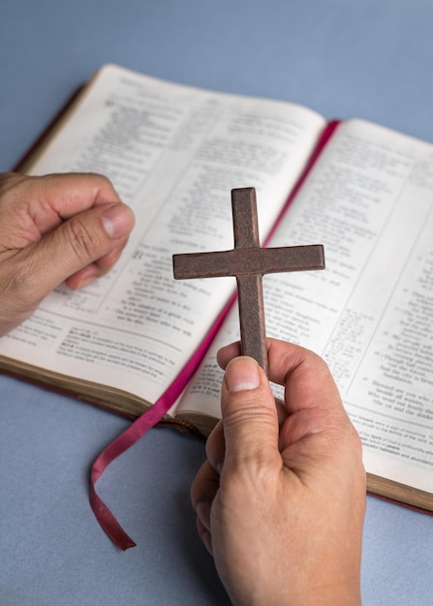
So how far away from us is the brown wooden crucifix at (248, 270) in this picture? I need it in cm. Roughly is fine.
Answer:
It's 57 centimeters away.
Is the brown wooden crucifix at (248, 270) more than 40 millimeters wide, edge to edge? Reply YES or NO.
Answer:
YES.
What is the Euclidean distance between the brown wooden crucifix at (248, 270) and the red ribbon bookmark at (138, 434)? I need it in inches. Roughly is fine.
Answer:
Around 5 inches, point to point.
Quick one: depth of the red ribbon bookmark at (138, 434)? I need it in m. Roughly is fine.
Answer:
Estimated at 0.65 meters.
